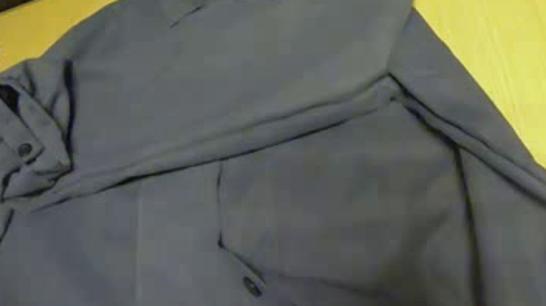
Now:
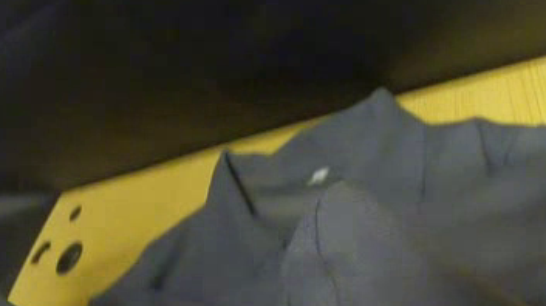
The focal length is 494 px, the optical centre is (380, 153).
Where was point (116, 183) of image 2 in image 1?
[35, 3]
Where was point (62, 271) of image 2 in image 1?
out of view
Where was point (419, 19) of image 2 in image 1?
out of view
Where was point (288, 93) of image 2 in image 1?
out of view
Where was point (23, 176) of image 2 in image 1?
out of view
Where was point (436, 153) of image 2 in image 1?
out of view
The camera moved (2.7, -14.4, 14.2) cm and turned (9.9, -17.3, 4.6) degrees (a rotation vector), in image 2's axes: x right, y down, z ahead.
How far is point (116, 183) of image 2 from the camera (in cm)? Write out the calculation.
Same point in image 1: (35, 3)
Lens distortion: too large to triangulate
Estimated depth: about 56.3 cm
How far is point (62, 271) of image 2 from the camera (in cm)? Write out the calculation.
Same point in image 1: out of view, so can't triangulate
Estimated depth: about 48.4 cm
